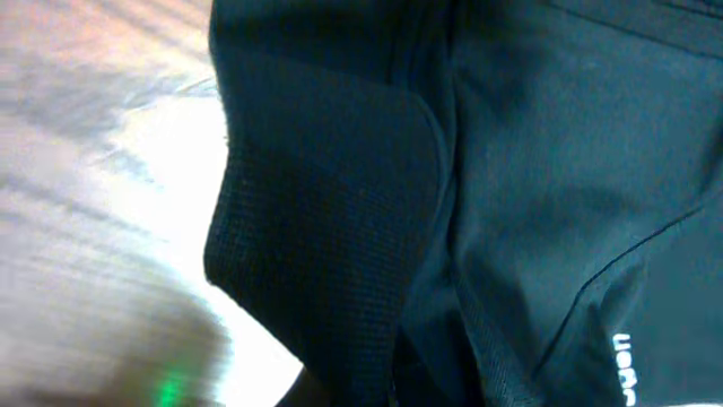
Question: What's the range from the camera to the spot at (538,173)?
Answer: 6.9 inches

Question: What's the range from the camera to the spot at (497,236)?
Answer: 7.1 inches

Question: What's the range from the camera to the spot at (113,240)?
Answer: 6.4 inches

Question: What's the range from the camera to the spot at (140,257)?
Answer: 6.5 inches

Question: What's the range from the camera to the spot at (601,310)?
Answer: 8.1 inches

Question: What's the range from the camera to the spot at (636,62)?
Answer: 6.4 inches

